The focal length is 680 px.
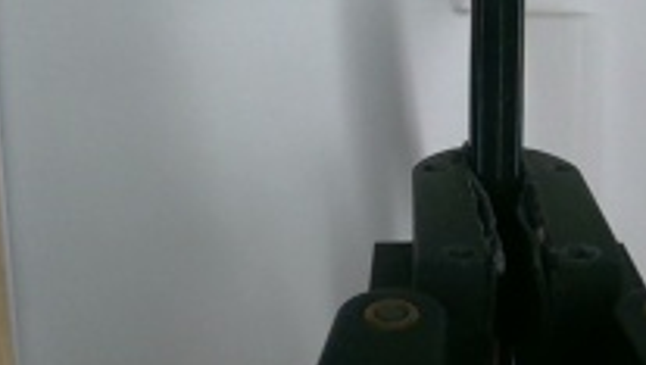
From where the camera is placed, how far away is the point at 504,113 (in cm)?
9.6

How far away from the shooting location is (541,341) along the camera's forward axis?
76 mm

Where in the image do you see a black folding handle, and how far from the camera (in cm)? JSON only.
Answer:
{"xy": [494, 17], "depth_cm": 9.2}

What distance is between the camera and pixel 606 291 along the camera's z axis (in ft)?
0.240

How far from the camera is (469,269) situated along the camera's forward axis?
77mm

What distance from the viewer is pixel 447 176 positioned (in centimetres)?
10.1

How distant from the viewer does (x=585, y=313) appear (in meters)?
0.074

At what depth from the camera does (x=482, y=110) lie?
0.319 feet
